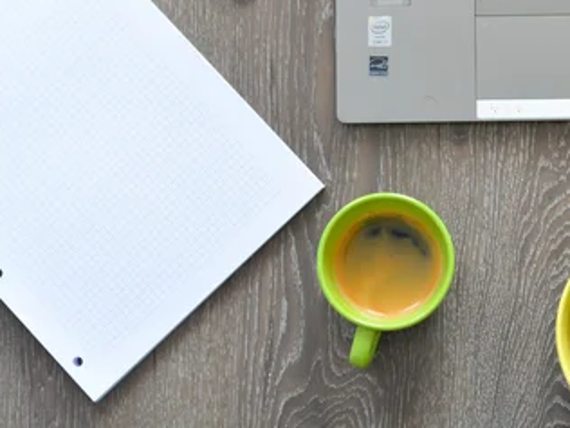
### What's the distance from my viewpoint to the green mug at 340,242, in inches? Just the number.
45.1

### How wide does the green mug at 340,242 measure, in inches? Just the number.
3.5

